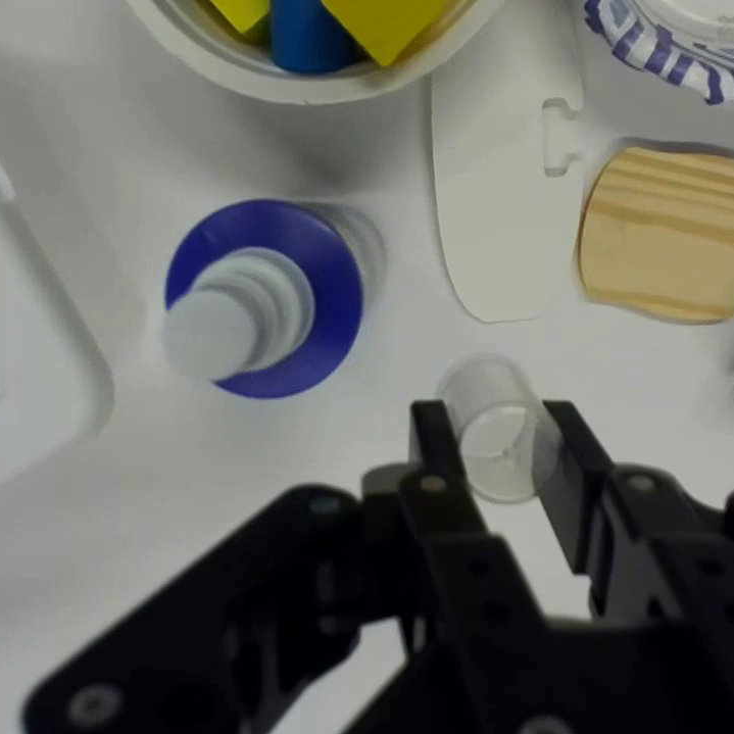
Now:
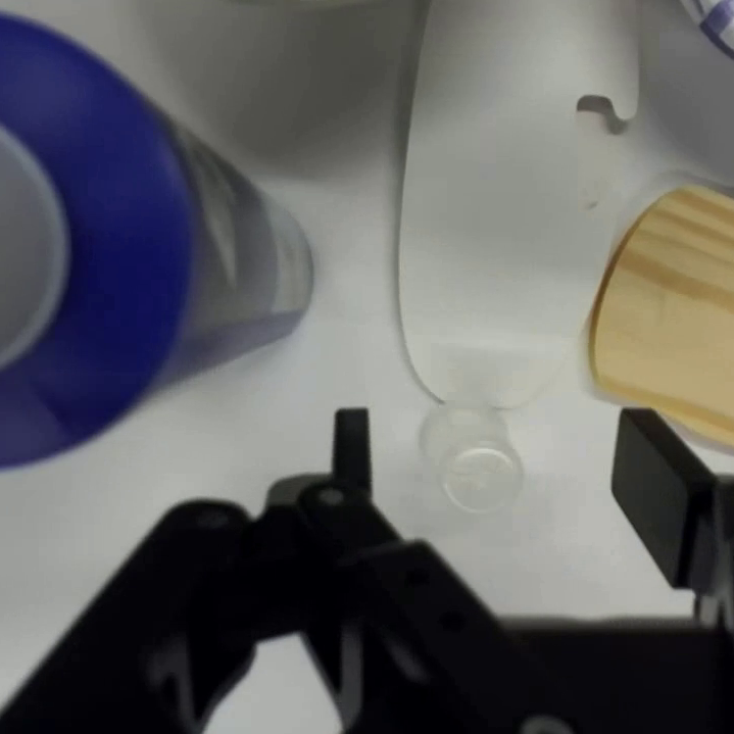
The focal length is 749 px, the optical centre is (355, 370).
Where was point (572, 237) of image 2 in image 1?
[554, 197]
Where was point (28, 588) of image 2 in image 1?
[232, 490]
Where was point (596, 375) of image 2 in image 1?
[586, 287]
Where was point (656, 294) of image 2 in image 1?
[618, 226]
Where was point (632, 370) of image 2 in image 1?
[609, 279]
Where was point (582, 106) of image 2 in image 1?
[546, 105]
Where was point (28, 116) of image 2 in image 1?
[289, 248]
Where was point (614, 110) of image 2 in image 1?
[568, 105]
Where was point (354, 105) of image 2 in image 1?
[392, 134]
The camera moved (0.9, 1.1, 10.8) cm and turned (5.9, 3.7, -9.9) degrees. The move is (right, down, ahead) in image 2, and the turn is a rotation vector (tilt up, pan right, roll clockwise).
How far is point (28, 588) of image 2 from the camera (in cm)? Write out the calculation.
Same point in image 1: (232, 490)
Lens distortion: small
With the camera's turn undone = (232, 490) rotated by (-5.9, -3.7, 9.9) degrees = (152, 544)
Disparity in x = 152 - 28 = 124 px
Pixels from centre = 152 - 355 = -203 px
Depth = (focal length * move right - pixels from centre * move ahead) / disparity = (749 * 0.9 - (-203) * 10.8) / 124 = (674.1 - (-2192.4)) / 124 = 2866.5 / 124 = 23.1 cm
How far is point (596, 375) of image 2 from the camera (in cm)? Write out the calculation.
Same point in image 1: (586, 287)
Lens distortion: small
With the camera's turn undone = (586, 287) rotated by (-5.9, -3.7, 9.9) degrees = (537, 401)
Disparity in x = 537 - 596 = -59 px
Pixels from centre = 537 - 355 = 182 px
Depth = (focal length * move right - pixels from centre * move ahead) / disparity = (749 * 0.9 - 182 * 10.8) / (-59) = (674.1 - 1965.6) / (-59) = -1291.5 / (-59) = 21.9 cm
